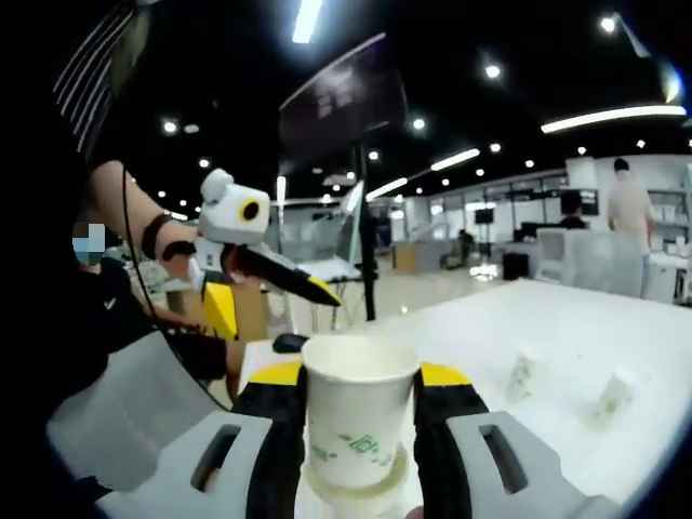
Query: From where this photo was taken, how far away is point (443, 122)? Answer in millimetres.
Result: Its depth is about 3104 mm.
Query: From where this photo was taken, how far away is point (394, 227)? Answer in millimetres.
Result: Its depth is about 5448 mm.
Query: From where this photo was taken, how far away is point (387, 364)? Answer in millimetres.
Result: Its depth is about 95 mm.
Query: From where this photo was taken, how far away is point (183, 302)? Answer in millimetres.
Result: Its depth is about 1541 mm.
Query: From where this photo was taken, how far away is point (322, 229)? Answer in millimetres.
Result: Its depth is about 5623 mm.
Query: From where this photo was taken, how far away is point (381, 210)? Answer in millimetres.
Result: Its depth is about 5441 mm.
